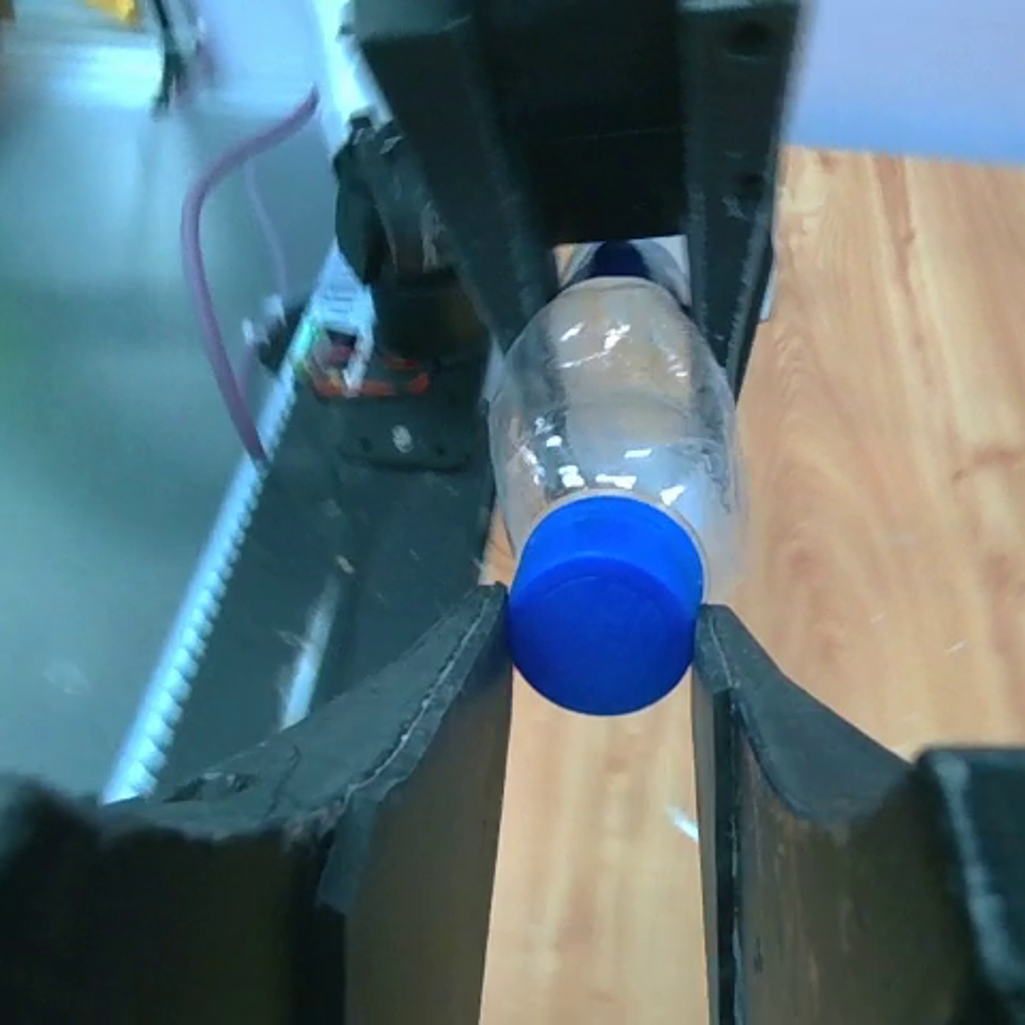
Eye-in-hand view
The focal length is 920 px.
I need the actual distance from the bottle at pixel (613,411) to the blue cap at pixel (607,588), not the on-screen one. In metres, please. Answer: ~0.045 m
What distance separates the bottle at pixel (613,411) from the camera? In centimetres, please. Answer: ~16.9 cm
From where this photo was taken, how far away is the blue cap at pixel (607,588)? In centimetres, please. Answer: ~13.5 cm
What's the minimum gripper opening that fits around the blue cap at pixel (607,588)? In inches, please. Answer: ~1.1 in
